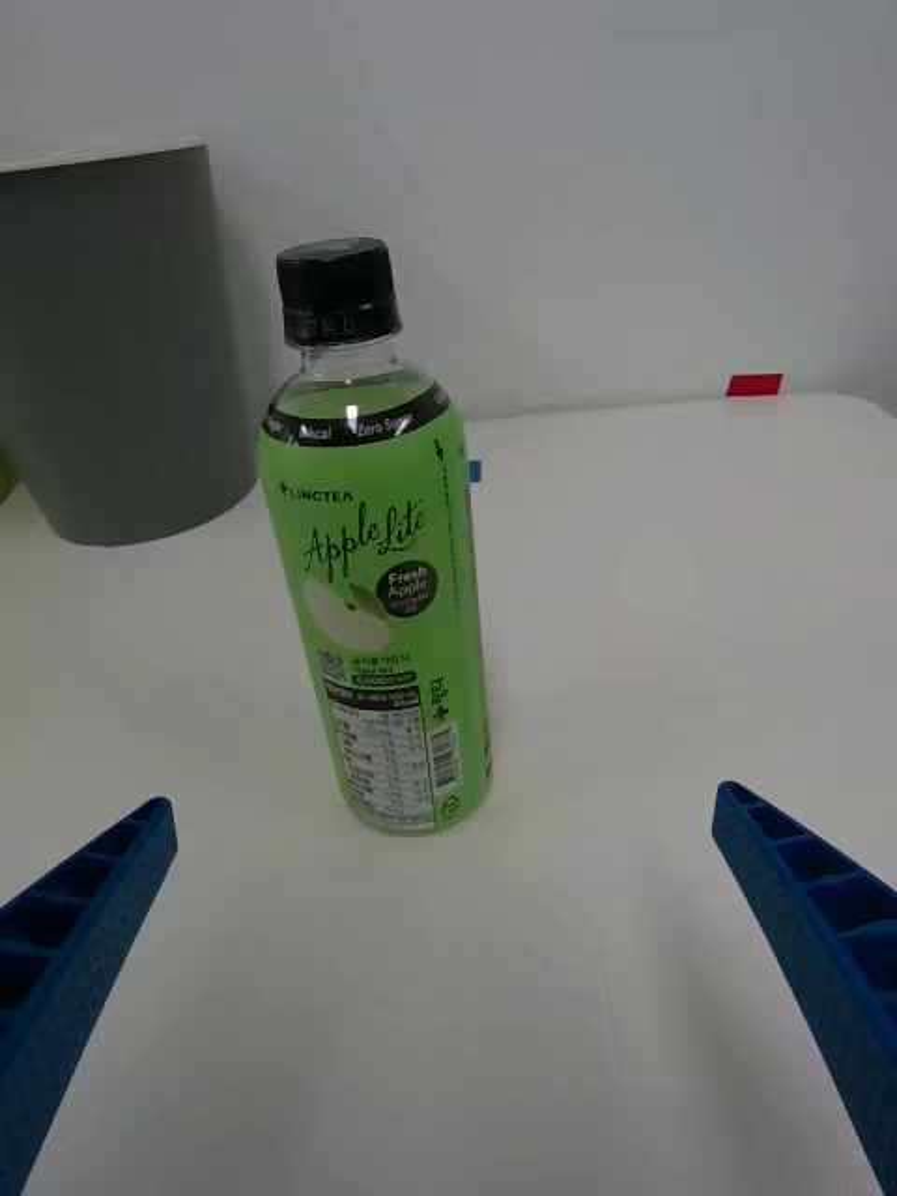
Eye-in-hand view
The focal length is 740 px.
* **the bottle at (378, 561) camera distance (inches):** 8.1
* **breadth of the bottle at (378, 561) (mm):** 58
